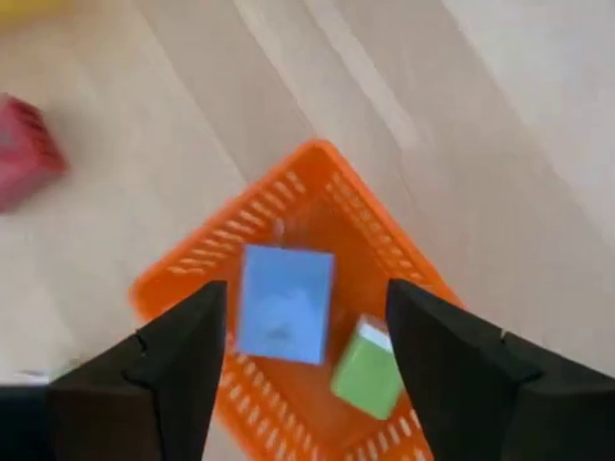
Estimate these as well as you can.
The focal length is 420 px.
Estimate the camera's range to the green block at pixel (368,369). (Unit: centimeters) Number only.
19.9
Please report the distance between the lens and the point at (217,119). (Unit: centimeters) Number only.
23.3
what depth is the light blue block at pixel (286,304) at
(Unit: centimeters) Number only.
20.1
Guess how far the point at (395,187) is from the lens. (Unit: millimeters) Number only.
230
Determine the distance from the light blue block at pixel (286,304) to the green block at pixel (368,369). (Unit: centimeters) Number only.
4.9
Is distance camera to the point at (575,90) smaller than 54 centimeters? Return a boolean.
true
